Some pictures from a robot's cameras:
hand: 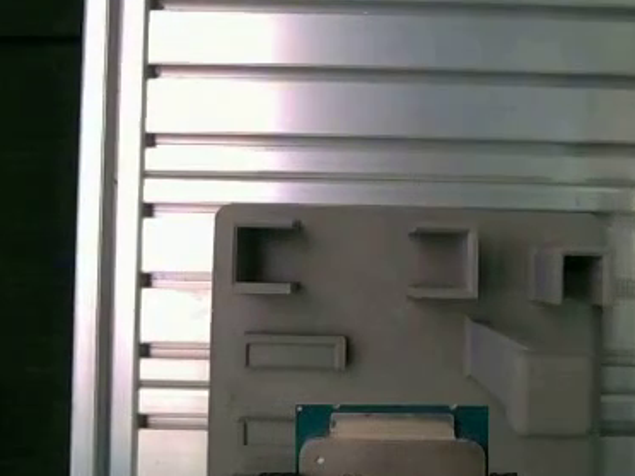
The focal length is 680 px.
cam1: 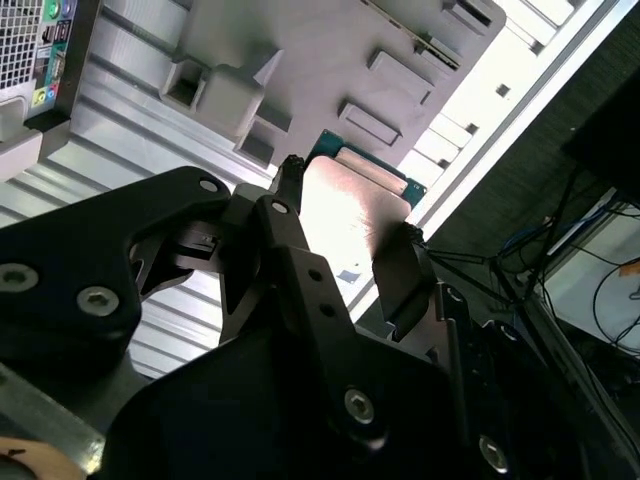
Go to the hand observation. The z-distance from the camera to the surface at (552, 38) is 38 cm.
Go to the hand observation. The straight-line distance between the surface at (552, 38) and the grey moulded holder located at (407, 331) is 19 cm.
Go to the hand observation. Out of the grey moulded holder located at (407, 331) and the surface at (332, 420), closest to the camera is the surface at (332, 420).
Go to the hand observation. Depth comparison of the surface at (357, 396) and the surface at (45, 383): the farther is the surface at (45, 383).
